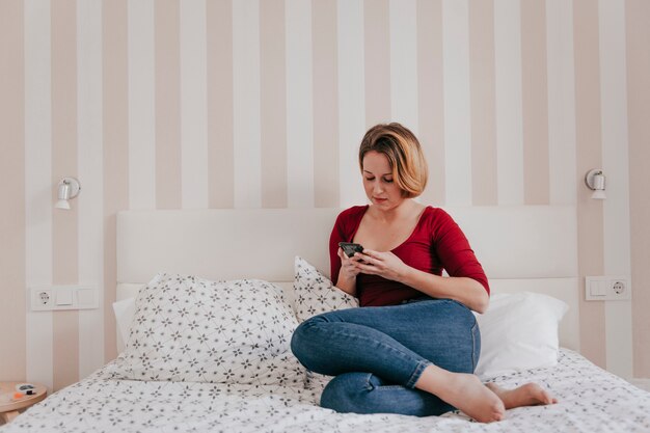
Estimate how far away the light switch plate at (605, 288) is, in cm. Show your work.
Endpoints: (584, 288), (630, 288)
Real span ≈ 18.8 cm
Span in the image = 630 - 584 = 46 px
Focal length ≈ 550 px
Distance = focal length × real span / span in the image = 550 × 18.8 / 46 = 224.8 cm
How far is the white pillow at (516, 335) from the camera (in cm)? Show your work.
Endpoints: (476, 315), (564, 315)
Real span ≈ 28.3 cm
Span in the image = 564 - 476 = 88 px
Distance = focal length × real span / span in the image = 550 × 28.3 / 88 = 176.9 cm
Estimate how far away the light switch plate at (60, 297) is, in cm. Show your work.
Endpoints: (29, 299), (99, 296)
Real span ≈ 28.2 cm
Span in the image = √((99 - 29)² + (299 - 296)²) = 70 px
Distance = focal length × real span / span in the image = 550 × 28.2 / 70 = 221.6 cm
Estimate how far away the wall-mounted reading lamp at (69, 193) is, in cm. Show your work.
Endpoints: (71, 177), (66, 209)
Real span ≈ 13.2 cm
Span in the image = √((71 - 66)² + (209 - 177)²) = 32 px
Distance = focal length × real span / span in the image = 550 × 13.2 / 32 = 226.9 cm
